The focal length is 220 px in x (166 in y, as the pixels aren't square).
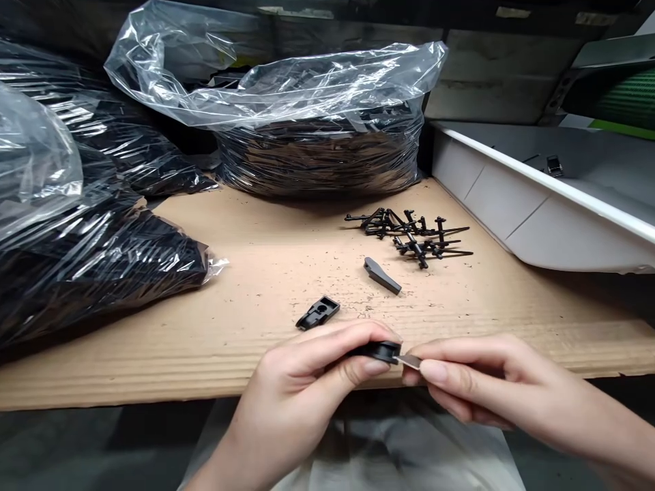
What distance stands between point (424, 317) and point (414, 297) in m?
0.026

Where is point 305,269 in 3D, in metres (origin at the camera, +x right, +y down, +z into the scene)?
(-0.023, 0.034, 0.242)

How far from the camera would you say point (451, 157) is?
0.357m

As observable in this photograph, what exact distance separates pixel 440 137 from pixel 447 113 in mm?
85

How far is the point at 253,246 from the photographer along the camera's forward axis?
10.75 inches

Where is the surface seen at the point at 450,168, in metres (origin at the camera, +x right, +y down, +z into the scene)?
(0.220, -0.184, 0.367)

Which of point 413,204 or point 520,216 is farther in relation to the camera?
point 413,204

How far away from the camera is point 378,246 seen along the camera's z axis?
0.268 metres

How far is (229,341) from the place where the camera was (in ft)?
0.596

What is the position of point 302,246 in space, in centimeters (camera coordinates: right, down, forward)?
(-2.9, 0.1, 27.1)

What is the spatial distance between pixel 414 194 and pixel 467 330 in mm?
304

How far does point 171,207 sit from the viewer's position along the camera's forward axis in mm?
352

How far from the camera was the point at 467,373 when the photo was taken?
0.109 m

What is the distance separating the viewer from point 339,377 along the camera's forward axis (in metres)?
0.117

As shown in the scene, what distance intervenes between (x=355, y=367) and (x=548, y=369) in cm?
9.8

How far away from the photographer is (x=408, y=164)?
1.018ft

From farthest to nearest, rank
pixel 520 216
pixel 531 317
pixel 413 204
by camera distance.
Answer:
pixel 413 204, pixel 520 216, pixel 531 317

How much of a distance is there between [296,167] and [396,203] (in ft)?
0.596

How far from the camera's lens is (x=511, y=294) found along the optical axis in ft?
0.668

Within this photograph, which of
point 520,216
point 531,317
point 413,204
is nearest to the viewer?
point 531,317

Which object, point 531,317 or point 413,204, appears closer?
point 531,317

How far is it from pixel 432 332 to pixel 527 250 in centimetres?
16.5
